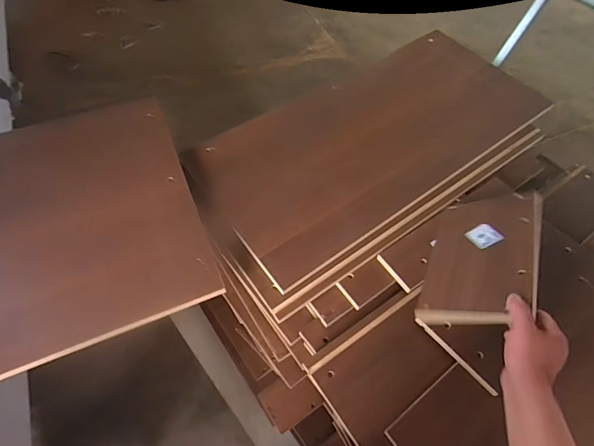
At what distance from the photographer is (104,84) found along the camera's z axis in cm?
235.4

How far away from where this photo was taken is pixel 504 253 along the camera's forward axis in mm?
631

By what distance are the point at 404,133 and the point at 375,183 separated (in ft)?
0.578

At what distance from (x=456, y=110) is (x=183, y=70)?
6.524 feet

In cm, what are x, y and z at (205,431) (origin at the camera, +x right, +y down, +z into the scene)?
(-32.9, 74.6, 134.1)

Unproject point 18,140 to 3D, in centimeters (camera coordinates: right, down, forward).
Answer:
(-63.9, -19.0, 85.7)

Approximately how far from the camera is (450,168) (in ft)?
2.880

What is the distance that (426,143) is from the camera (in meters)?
0.904

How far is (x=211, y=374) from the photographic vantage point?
1.082 meters

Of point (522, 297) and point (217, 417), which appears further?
point (217, 417)

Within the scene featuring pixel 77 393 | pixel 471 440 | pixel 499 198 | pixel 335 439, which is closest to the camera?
pixel 471 440

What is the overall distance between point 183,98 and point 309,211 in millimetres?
1767

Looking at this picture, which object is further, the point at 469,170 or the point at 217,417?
the point at 217,417

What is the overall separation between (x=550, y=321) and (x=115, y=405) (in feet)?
4.542

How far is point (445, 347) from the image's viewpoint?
707 millimetres

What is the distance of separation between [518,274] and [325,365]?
380mm

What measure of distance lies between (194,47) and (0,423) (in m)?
2.280

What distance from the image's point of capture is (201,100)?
2.271 meters

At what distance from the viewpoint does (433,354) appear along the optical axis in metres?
0.717

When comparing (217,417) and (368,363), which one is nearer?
(368,363)

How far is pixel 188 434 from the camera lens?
1337mm

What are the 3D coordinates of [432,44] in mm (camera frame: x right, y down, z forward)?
(410, -539, 1128)

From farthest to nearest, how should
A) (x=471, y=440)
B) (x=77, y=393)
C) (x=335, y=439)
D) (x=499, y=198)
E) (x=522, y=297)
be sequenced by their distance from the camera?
(x=77, y=393) → (x=335, y=439) → (x=499, y=198) → (x=471, y=440) → (x=522, y=297)
